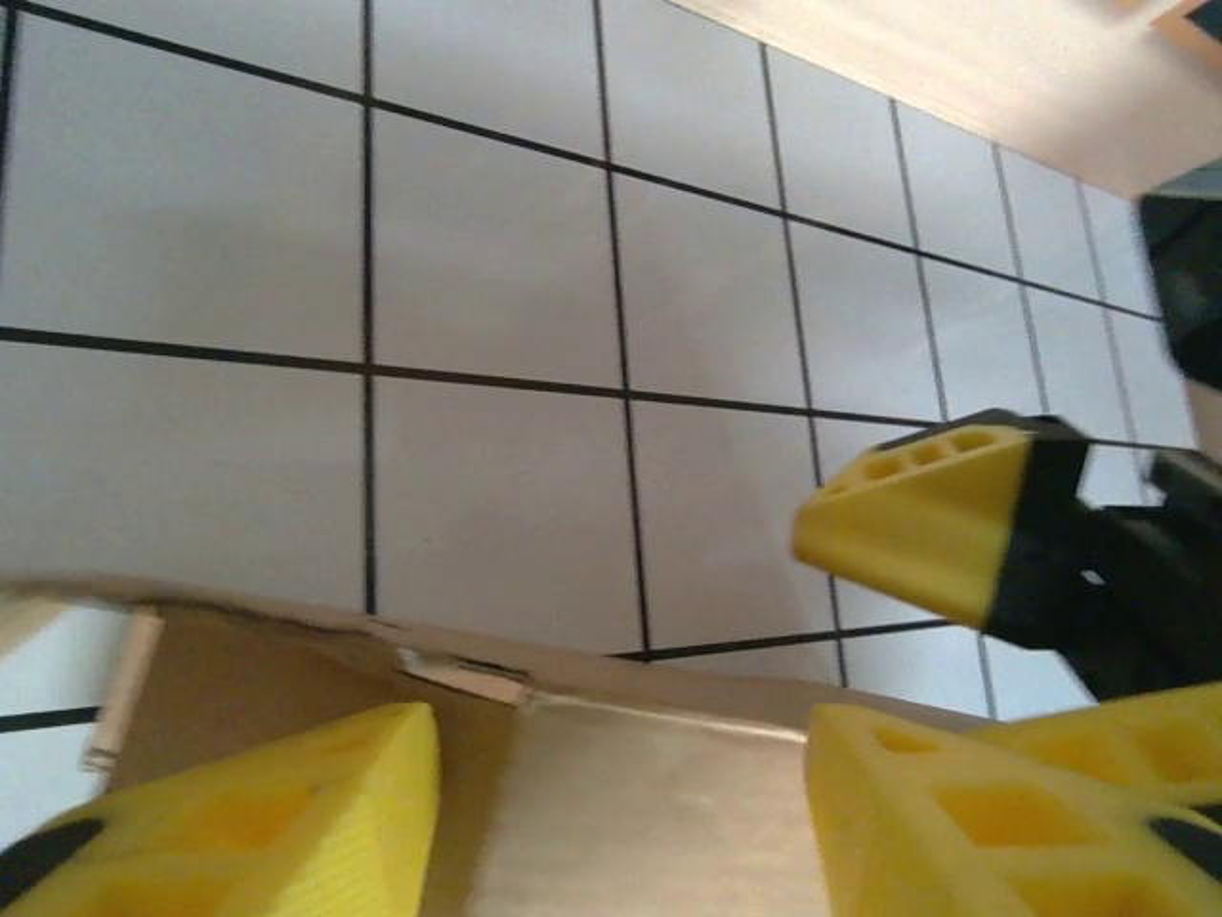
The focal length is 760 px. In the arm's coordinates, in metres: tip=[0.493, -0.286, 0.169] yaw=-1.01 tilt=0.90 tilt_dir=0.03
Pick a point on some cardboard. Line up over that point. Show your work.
Cardboard: pixel (613, 784)
Going straight down, the gripper lands at: (594, 735)
Error right in the image ≈ 0.004 m
Error up in the image ≈ -0.006 m
Image right, in the arm's axes = (cos(yaw), sin(yaw)) = (cos(-1.01), sin(-1.01)) = (0.532, -0.847)
Image up, in the arm's axes = (-sin(yaw), cos(yaw)) = (0.847, 0.532)
Move = error right × image right + error up × image up = 0.004 × (0.532, -0.847) + (-0.006) × (0.847, 0.532) = (-0.003, -0.007) m
Target = tip + move = (0.493, -0.286) + (-0.003, -0.007) = (0.490, -0.293) m
Distance to move = √((-0.003)² + (-0.007)²) = 0.008 m
Already lined up (within 0.02 m)? 0.008 < 0.02, so yes
